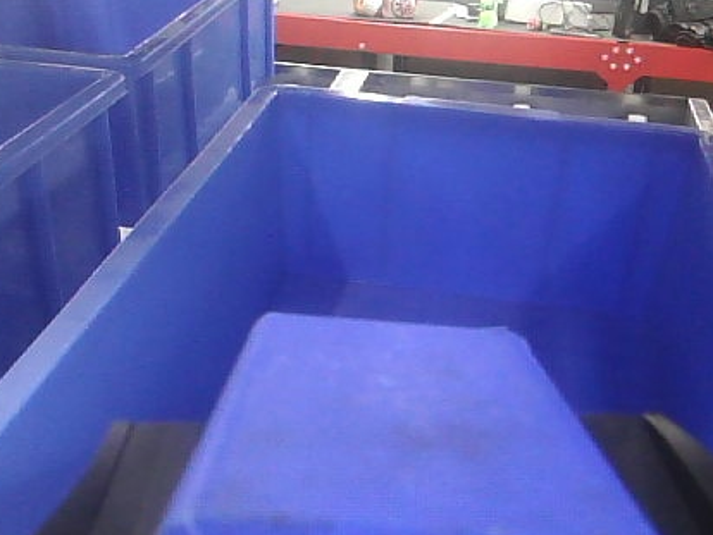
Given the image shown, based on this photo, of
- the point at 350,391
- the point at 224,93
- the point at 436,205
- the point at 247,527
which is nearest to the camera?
the point at 247,527

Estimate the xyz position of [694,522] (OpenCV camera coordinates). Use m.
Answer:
(0.035, 0.026, 0.088)

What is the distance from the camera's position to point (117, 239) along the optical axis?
71.0cm

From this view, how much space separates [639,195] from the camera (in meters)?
0.649

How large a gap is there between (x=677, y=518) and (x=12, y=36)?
3.842ft

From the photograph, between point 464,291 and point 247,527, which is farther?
point 464,291

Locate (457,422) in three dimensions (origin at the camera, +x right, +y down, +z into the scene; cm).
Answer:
(1.0, 1.6, 8.7)

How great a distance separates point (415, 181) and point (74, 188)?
26.1cm

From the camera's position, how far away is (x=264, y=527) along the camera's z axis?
6.8 centimetres

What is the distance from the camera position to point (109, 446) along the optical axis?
0.325ft

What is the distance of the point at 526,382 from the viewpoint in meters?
0.099

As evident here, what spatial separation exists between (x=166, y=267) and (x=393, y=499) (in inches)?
16.66

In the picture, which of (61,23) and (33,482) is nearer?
(33,482)

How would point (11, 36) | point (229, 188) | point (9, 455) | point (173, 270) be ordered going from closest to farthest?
point (9, 455), point (173, 270), point (229, 188), point (11, 36)

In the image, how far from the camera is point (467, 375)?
0.324ft

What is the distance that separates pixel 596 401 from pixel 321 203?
0.888 feet

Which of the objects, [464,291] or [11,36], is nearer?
[464,291]

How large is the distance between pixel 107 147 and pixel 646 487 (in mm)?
633

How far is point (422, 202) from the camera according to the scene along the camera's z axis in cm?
69.1

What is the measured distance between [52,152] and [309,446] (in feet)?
1.853

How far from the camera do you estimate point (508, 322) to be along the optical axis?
687 mm

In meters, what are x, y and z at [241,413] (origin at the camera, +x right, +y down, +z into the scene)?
(-0.012, 0.015, 0.087)

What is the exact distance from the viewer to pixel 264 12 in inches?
41.51
